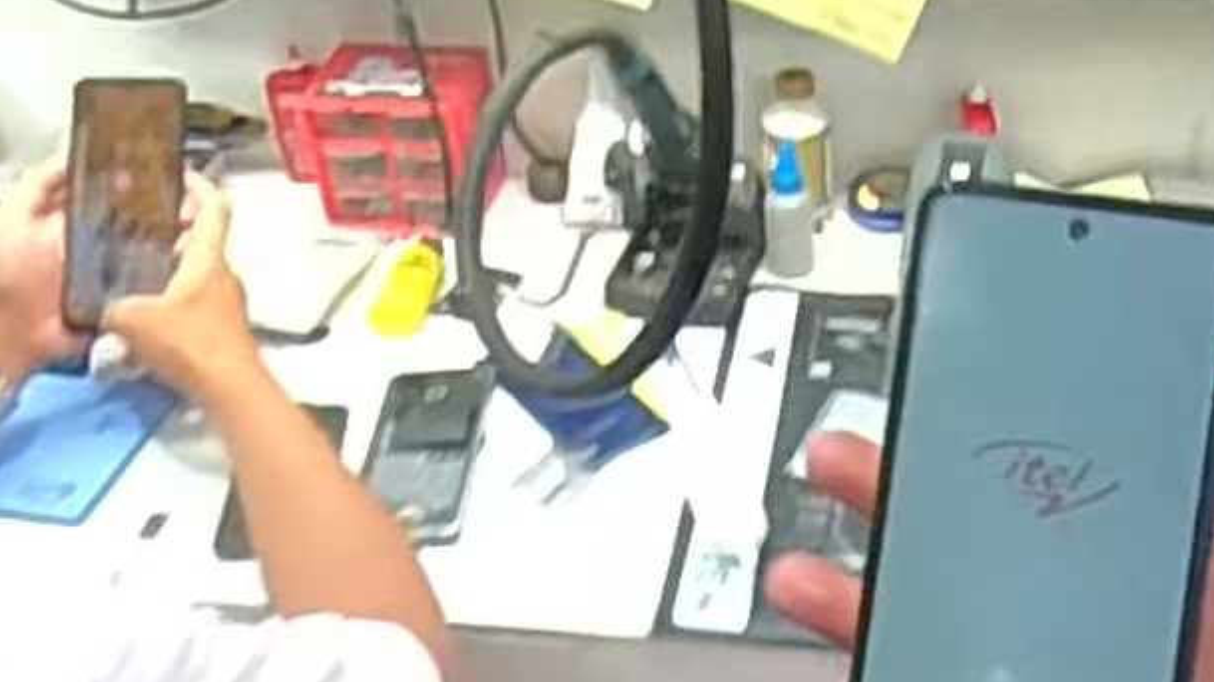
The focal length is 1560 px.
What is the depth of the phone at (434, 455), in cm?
103.1
